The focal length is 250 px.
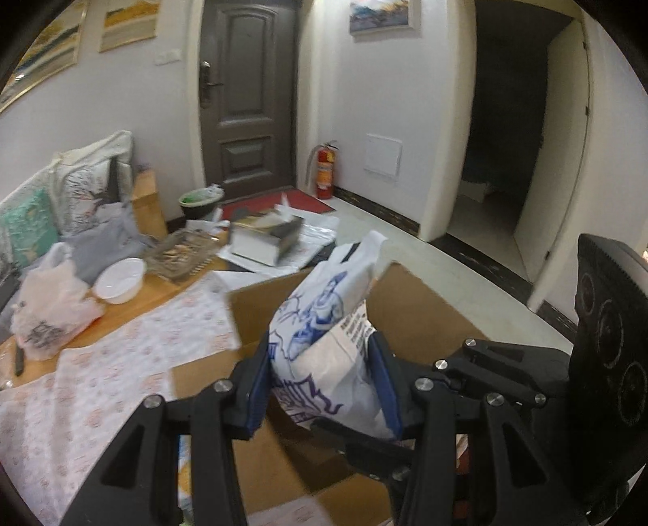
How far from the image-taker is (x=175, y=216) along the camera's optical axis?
153.9 centimetres

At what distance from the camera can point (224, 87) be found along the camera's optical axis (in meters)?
1.397

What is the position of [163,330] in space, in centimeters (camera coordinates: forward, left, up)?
(36.5, 28.3, -10.0)

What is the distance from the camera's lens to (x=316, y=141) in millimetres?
1951

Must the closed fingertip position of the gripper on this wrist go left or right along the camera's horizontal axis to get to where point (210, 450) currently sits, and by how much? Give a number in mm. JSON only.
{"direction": "left", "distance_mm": 30}

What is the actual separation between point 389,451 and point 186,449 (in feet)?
0.755

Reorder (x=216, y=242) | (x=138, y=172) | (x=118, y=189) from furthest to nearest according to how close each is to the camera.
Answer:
(x=138, y=172) > (x=118, y=189) > (x=216, y=242)

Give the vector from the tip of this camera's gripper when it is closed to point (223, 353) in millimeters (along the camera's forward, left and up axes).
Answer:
(85, 95, -42)

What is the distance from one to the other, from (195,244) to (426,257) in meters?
1.339

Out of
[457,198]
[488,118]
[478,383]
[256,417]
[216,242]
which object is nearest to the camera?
[256,417]

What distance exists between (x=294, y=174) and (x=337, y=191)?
480 mm

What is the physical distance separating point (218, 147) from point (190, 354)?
1.865 metres

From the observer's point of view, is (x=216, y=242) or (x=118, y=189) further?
(x=118, y=189)

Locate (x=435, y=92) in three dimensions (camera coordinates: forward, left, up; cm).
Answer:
(106.1, -66.7, 107.8)

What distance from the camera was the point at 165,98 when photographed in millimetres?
1046

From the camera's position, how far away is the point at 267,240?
0.435 m

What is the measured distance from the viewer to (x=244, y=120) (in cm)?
167.6

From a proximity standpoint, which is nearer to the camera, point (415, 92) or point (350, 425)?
point (350, 425)

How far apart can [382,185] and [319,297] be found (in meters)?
1.818

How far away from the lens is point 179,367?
197 millimetres

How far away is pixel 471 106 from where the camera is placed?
1.131 m

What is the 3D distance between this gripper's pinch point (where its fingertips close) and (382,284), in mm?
150

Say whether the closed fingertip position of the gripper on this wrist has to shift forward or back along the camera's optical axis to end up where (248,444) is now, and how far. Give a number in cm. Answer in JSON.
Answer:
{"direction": "forward", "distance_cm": 2.2}

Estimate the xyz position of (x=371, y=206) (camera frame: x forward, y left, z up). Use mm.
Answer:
(1889, -382, 537)

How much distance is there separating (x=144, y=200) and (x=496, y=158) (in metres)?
2.865

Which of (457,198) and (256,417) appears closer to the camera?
(256,417)

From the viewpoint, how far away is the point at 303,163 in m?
2.104
